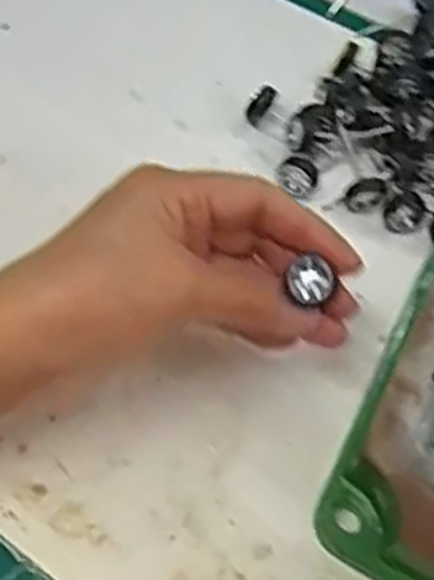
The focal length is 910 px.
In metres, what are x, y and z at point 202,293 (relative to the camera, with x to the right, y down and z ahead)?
(-0.005, 0.001, 0.329)

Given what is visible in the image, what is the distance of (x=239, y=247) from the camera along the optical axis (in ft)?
1.193

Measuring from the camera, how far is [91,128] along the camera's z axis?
0.462 metres

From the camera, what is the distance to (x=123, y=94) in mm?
472

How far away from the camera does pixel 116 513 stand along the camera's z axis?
35.5 centimetres

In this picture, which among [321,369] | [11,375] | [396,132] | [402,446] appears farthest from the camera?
[396,132]

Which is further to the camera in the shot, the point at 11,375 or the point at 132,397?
the point at 132,397

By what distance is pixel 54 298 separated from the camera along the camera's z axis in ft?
1.026

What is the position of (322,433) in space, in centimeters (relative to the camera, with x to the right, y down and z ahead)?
(4.0, 5.4, 37.3)

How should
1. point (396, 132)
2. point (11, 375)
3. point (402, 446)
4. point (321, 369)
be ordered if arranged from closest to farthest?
point (11, 375) < point (402, 446) < point (321, 369) < point (396, 132)

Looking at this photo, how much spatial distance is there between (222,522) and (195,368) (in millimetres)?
59

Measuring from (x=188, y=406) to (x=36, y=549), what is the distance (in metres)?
0.078

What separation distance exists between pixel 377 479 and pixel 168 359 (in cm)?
9.4

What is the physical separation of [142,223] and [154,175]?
0.023m

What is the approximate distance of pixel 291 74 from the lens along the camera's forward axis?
45.9 centimetres

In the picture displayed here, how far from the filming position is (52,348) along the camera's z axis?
1.025 feet

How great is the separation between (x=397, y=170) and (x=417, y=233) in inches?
1.27

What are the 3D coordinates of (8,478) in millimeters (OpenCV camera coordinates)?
(-80, 71, 358)

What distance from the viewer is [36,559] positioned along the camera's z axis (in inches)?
13.46

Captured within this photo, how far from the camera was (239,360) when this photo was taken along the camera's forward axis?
386 millimetres

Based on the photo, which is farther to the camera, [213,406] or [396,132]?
[396,132]

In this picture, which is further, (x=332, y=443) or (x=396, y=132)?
(x=396, y=132)
